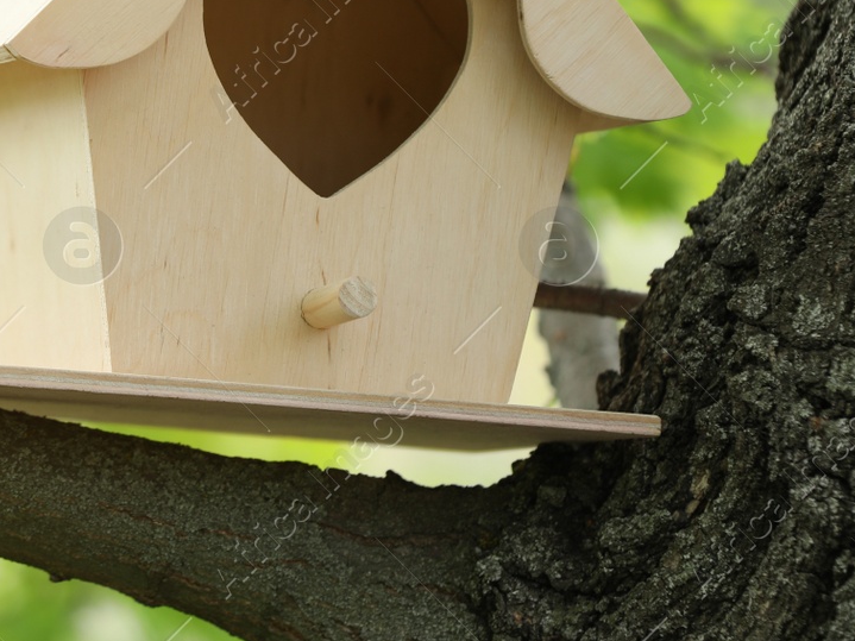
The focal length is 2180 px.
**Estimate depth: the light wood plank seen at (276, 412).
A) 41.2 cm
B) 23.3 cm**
A

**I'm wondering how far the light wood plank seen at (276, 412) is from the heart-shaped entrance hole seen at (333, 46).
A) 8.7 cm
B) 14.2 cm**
B

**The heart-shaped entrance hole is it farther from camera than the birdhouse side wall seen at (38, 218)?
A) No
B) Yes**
B

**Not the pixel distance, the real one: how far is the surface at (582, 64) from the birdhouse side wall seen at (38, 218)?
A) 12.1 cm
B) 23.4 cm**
A

